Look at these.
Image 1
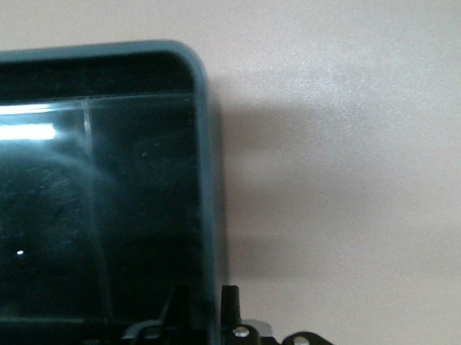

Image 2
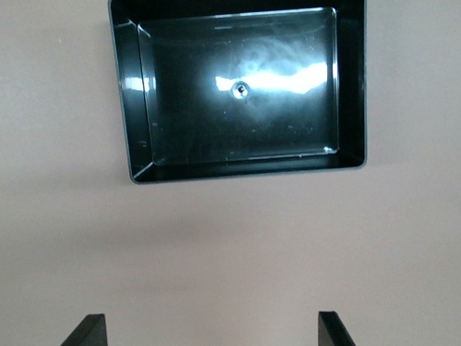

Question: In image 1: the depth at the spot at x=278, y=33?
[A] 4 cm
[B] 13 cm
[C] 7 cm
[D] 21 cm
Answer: D

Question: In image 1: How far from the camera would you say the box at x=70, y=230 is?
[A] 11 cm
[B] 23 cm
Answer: B

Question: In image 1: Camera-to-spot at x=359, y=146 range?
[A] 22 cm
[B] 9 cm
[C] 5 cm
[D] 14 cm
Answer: A

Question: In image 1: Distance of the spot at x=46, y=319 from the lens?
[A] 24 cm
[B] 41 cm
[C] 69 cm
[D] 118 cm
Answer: A

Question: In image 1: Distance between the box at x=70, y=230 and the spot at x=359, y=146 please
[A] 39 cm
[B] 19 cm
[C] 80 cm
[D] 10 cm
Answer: B

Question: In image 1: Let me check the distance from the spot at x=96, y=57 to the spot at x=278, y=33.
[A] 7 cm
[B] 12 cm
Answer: B

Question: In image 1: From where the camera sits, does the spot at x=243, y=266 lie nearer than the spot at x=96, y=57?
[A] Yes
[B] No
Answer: B

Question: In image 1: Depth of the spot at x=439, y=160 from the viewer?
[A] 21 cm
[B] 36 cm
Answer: A

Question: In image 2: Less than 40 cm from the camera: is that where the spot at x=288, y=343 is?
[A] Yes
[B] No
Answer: B

